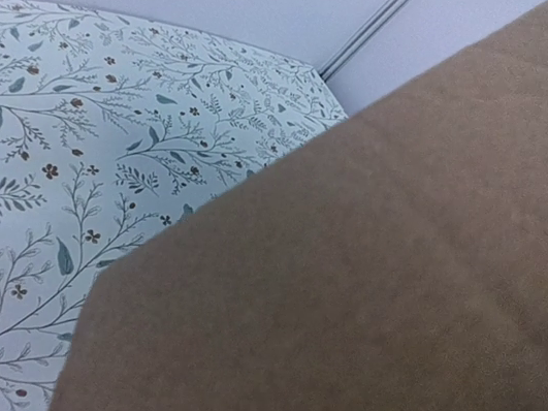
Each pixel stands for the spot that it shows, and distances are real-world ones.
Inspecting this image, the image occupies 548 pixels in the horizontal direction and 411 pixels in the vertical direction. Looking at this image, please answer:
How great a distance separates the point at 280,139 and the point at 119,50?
295 mm

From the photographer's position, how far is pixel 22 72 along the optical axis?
1.037ft

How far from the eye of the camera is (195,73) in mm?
533

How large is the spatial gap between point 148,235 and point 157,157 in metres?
0.105

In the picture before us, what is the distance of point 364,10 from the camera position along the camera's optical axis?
2.573 feet

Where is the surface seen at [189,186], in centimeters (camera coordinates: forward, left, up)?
(39.9, 9.8, 2.2)

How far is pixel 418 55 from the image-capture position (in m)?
0.778

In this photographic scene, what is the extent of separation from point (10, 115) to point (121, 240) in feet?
0.596

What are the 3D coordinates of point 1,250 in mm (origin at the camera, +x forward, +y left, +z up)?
(225, 220, -38)

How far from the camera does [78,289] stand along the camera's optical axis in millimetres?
256

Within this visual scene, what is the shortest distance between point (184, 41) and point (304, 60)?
0.399 m

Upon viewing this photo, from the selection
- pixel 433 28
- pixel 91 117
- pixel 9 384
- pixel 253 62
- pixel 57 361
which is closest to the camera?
pixel 9 384

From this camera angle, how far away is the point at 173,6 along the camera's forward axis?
542 millimetres

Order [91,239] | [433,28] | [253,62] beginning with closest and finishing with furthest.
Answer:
1. [91,239]
2. [253,62]
3. [433,28]

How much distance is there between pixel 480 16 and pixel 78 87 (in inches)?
33.17

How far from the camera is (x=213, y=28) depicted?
63.5 centimetres

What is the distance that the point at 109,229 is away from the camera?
1.001 feet

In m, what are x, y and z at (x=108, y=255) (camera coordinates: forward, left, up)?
(0.291, 0.148, -0.046)

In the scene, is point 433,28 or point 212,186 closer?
point 212,186

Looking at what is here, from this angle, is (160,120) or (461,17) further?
(461,17)

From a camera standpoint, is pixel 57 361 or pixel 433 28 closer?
pixel 57 361

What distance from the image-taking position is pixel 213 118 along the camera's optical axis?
1.635ft

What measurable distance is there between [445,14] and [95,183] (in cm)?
84.7
